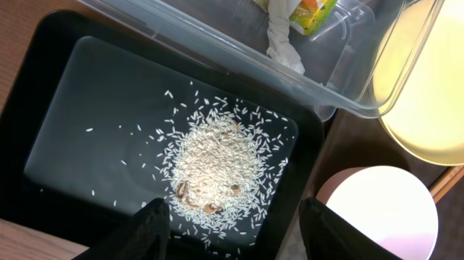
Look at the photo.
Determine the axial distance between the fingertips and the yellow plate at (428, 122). 187 millimetres
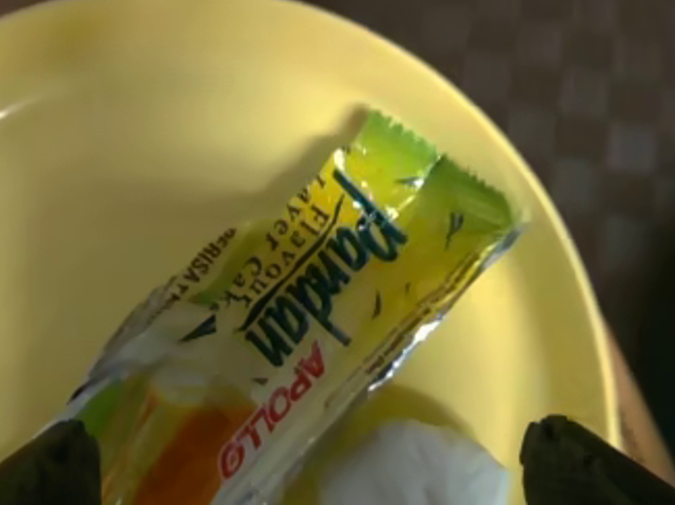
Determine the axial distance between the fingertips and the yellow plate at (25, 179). 79 millimetres
